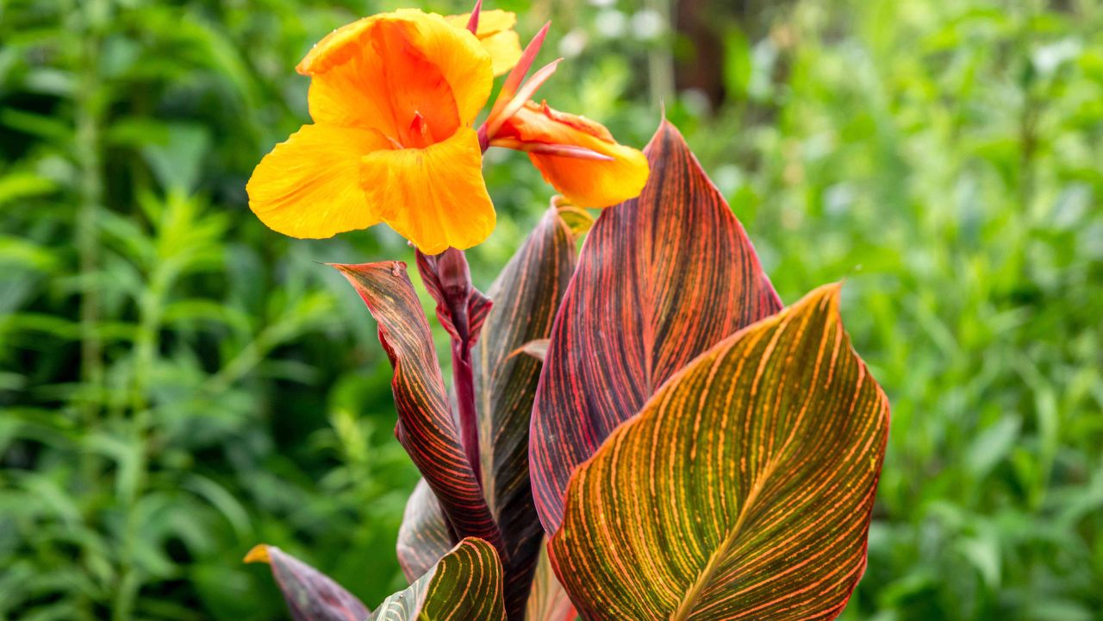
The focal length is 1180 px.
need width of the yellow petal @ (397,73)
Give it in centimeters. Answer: About 5.9 centimeters
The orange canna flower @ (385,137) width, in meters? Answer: About 0.116 meters
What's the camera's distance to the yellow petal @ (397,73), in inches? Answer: About 21.5 inches
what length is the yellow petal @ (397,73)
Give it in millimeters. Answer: About 88 millimeters
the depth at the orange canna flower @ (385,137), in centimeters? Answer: About 55.9 centimeters
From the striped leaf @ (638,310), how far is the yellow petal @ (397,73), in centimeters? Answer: About 17.6 centimeters
